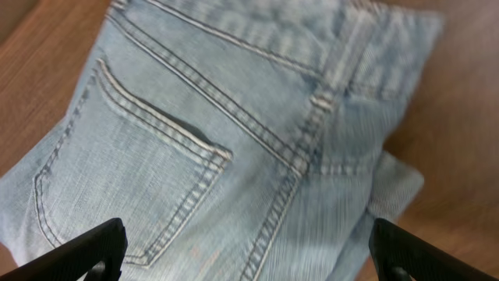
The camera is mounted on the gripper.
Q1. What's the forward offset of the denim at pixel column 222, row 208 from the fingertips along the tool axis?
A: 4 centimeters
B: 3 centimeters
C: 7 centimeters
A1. C

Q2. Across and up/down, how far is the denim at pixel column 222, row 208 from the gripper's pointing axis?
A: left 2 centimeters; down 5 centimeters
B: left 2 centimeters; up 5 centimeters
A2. A

